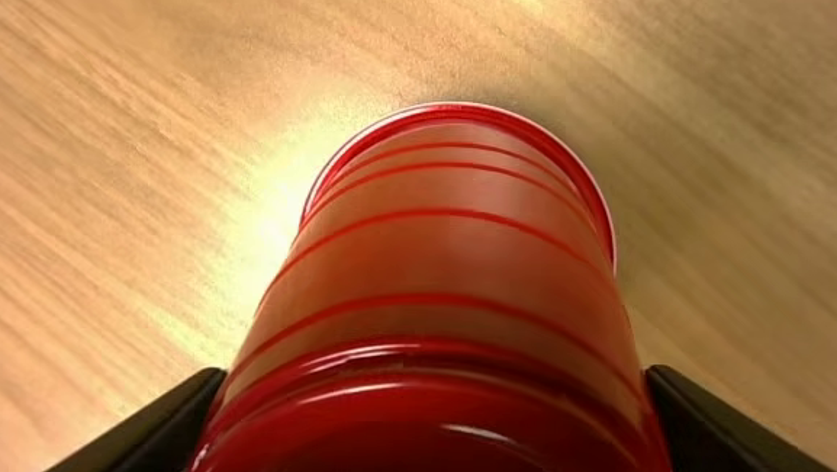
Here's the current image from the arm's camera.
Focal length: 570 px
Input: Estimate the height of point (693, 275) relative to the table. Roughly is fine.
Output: 0.00 m
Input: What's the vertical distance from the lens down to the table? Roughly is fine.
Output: 0.18 m
